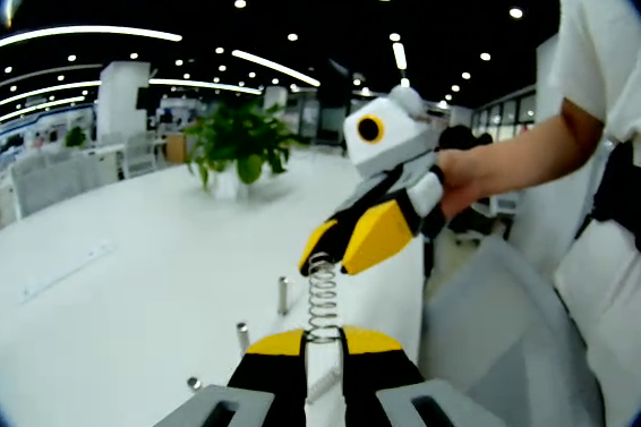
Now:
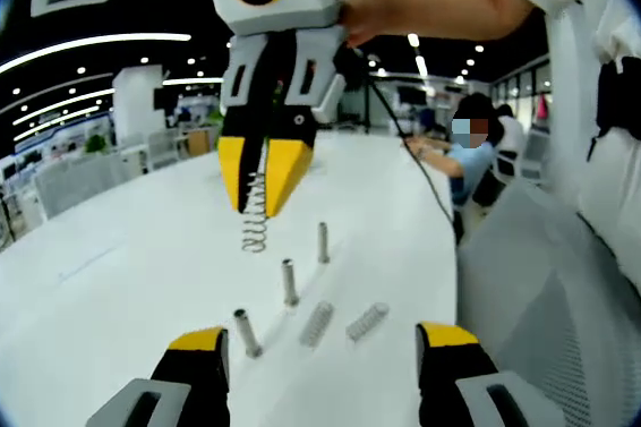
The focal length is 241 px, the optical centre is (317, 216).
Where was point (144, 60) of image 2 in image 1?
[133, 56]
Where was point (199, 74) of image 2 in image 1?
[186, 76]
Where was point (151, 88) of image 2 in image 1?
[136, 86]
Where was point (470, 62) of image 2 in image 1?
[455, 88]
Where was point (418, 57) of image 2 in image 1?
[403, 79]
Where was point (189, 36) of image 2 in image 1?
[180, 37]
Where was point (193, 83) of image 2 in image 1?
[178, 84]
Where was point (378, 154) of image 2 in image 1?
[353, 181]
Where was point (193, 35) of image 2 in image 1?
[184, 36]
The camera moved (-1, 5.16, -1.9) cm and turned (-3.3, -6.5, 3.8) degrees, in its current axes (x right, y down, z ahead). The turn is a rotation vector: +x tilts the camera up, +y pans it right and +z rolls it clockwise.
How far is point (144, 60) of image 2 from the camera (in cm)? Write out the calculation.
Match in image 1: (133, 56)
Lens distortion: too large to triangulate
Depth ≈ 340.9 cm
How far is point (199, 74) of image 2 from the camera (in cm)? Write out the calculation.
Match in image 1: (186, 76)
Lens distortion: too large to triangulate
Depth ≈ 456.7 cm
